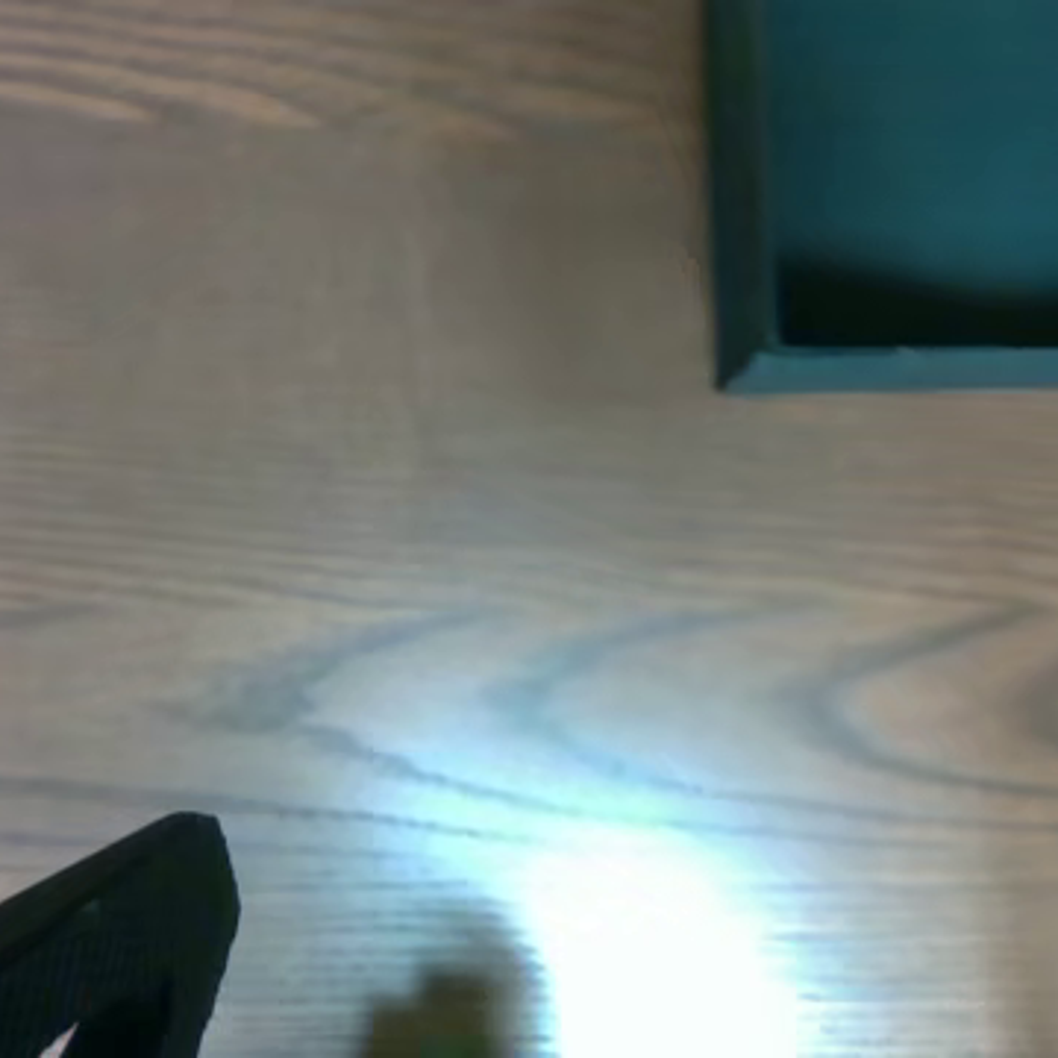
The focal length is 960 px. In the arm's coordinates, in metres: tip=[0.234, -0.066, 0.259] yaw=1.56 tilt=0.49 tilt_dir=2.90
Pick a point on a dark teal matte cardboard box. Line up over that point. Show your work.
Dark teal matte cardboard box: at (1024, 201)
Spot straight below the gripper: (573, 630)
Error right in the image: about 0.179 m
Error up in the image: about 0.173 m
Image right, in the arm's axes = (cos(yaw), sin(yaw)) = (cos(1.56), sin(1.56)) = (0.011, 1.000)
Image up, in the arm's axes = (-sin(yaw), cos(yaw)) = (-1.000, 0.011)
Move = error right * image right + error up * image up = 0.179 * (0.011, 1.000) + 0.173 * (-1.000, 0.011) = (-0.171, 0.181) m
Target = tip + move = (0.234, -0.066) + (-0.171, 0.181) = (0.063, 0.115) m
Distance to move = sqrt((-0.171)^2 + 0.181^2) = 0.249 m
Already lined up (within 0.02 m)? 0.249 >= 0.02, so no
